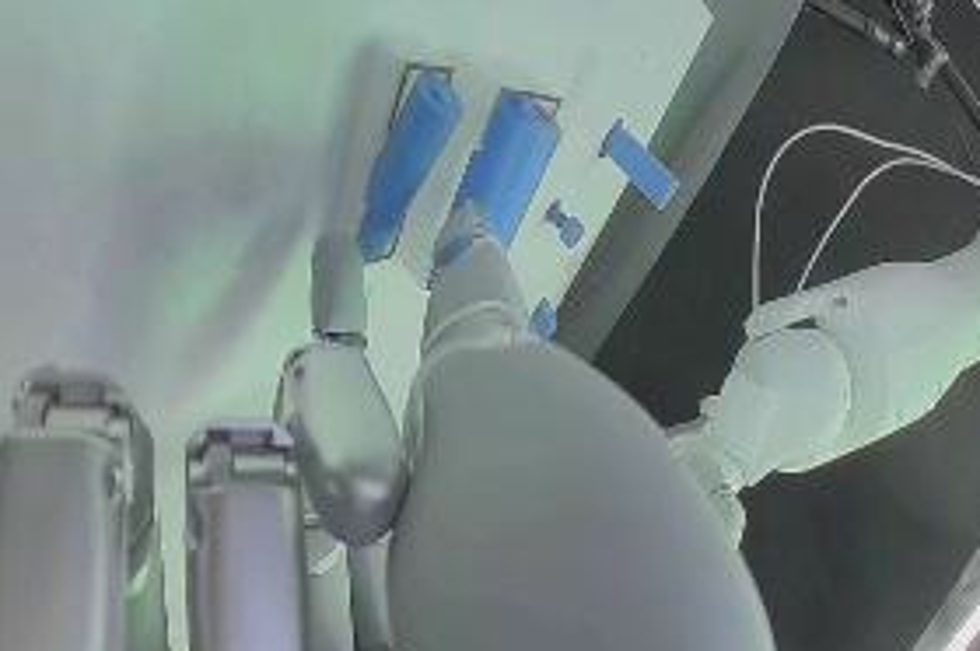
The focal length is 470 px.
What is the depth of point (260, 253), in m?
0.13
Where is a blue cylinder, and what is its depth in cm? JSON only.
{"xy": [516, 145], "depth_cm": 13.9}
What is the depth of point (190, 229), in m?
0.11
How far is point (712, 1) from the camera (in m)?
0.24
